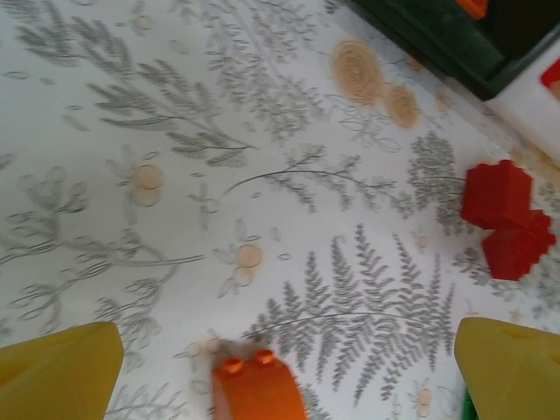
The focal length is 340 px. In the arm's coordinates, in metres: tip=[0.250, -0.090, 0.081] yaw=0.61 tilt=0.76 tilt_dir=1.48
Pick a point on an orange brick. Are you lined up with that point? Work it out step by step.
Orange brick: pixel (259, 395)
Where the gripper would land if it went straight down: (209, 301)
Gap right in the image ≈ 0.015 m
Gap up in the image ≈ -0.036 m
Image right, in the arm's axes = (cos(yaw), sin(yaw)) = (cos(0.61), sin(0.61)) = (0.820, 0.573)
Image up, in the arm's axes = (-sin(yaw), cos(yaw)) = (-0.573, 0.820)
Move = gap right × image right + gap up × image up = 0.015 × (0.820, 0.573) + (-0.036) × (-0.573, 0.820) = (0.033, -0.021) m
Target = tip + move = (0.250, -0.090) + (0.033, -0.021) = (0.283, -0.111) m
Length of the move = √(0.033² + (-0.021)²) = 0.039 m
Lined up (within 0.02 m)? 0.039 ≥ 0.02, so no
